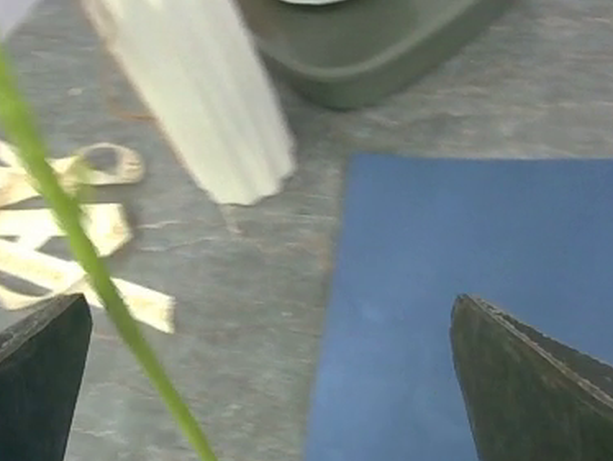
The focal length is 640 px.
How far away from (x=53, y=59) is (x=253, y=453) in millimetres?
469

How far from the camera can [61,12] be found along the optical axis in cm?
69.5

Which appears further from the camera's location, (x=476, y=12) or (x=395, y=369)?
(x=476, y=12)

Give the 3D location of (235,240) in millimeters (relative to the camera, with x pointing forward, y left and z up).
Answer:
(483, 54, -7)

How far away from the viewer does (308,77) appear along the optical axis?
0.471 metres

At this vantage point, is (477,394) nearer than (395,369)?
Yes

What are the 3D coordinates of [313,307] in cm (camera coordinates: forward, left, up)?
(43.8, -0.5, -5.2)

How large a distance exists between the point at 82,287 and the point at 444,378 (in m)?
0.279

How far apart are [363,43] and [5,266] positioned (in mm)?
355

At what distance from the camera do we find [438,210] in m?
0.454

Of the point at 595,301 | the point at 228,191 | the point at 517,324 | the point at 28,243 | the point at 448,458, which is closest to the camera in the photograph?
the point at 517,324

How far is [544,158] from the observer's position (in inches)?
17.94

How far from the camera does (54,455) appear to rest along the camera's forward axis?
0.410 feet

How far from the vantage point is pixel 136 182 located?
535 millimetres

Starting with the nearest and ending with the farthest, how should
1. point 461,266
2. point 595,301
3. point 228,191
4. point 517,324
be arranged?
point 517,324 → point 595,301 → point 461,266 → point 228,191

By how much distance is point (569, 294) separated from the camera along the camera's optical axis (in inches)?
15.85

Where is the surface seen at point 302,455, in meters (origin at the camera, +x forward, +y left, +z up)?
(0.389, 0.003, -0.136)

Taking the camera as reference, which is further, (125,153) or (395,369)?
(125,153)

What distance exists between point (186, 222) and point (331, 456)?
0.702ft

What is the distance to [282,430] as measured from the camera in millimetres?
401

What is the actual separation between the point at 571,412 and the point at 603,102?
0.431 metres

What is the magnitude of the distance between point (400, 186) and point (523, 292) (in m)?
0.117

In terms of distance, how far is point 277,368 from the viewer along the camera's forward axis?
0.422 meters
